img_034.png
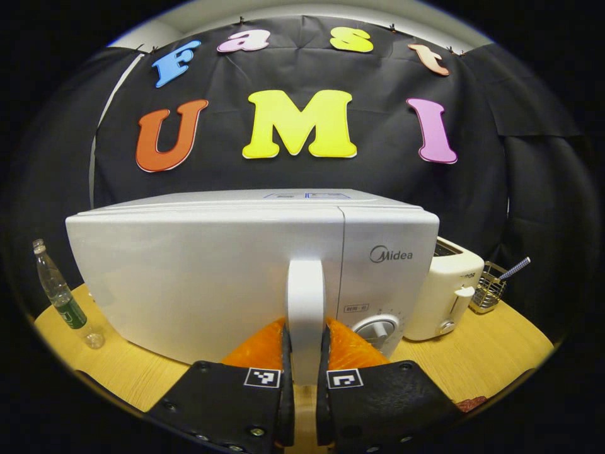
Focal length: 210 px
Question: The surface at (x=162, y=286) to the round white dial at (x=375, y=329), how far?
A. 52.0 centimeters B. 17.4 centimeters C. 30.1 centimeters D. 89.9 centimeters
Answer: B. 17.4 centimeters

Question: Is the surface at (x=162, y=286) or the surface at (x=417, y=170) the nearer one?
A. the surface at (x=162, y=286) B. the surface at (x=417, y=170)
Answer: A. the surface at (x=162, y=286)

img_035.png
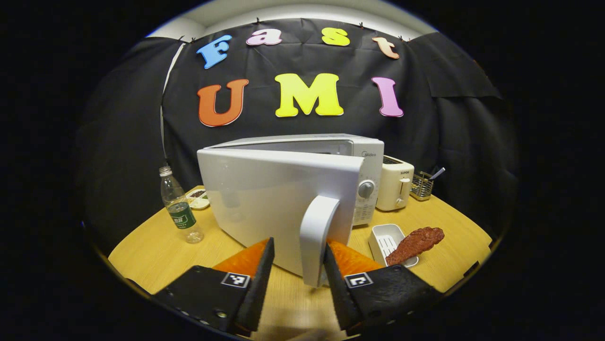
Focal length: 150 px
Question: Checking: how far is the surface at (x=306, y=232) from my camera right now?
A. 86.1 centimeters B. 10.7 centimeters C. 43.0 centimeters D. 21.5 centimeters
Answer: B. 10.7 centimeters

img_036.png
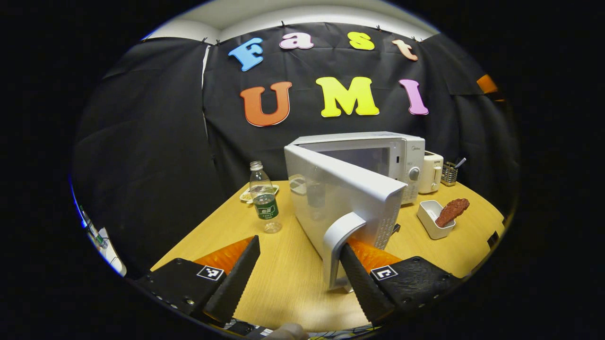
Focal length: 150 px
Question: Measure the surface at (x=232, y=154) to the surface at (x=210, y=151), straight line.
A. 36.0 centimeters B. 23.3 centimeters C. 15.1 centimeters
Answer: C. 15.1 centimeters

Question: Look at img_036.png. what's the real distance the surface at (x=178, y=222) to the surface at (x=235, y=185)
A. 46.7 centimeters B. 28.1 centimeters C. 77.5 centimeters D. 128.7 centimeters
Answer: A. 46.7 centimeters

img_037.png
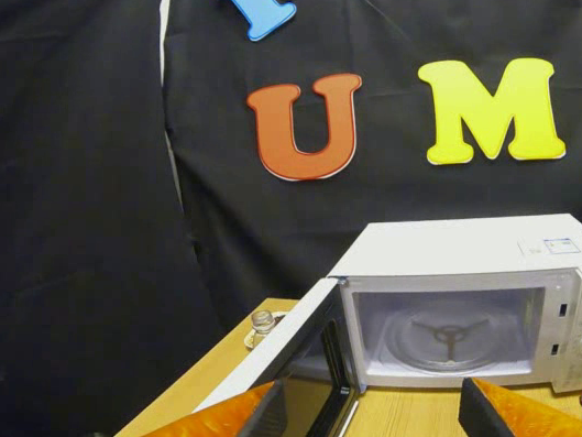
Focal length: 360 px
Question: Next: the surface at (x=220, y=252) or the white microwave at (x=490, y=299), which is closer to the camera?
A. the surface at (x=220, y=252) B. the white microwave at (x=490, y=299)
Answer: B. the white microwave at (x=490, y=299)

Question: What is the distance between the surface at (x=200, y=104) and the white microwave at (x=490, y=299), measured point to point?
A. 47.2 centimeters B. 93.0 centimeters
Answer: B. 93.0 centimeters

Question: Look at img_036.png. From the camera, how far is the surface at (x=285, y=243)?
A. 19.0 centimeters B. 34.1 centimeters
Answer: B. 34.1 centimeters

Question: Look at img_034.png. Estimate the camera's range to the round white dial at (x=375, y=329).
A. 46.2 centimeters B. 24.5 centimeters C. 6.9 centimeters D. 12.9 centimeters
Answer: D. 12.9 centimeters

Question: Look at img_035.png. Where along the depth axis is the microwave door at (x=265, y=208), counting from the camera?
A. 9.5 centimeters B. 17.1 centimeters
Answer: B. 17.1 centimeters

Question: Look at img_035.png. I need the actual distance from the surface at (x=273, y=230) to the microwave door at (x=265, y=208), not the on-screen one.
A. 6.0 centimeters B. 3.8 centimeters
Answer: B. 3.8 centimeters

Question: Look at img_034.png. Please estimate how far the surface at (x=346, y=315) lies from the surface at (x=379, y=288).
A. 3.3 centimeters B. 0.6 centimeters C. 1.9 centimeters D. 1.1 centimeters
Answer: A. 3.3 centimeters

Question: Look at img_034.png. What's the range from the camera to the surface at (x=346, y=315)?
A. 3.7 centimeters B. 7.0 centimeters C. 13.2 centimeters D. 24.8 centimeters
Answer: C. 13.2 centimeters

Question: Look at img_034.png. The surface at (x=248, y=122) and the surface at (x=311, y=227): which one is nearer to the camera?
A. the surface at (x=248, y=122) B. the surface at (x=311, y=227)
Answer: B. the surface at (x=311, y=227)

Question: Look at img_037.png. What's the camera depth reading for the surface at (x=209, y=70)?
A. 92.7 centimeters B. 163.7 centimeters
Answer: A. 92.7 centimeters

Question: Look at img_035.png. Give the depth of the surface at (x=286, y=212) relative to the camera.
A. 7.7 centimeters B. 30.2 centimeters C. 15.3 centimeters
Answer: C. 15.3 centimeters

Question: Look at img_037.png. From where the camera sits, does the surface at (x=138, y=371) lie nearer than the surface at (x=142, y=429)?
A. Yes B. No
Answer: B. No

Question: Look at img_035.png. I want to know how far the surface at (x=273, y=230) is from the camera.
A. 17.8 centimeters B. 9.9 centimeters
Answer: A. 17.8 centimeters

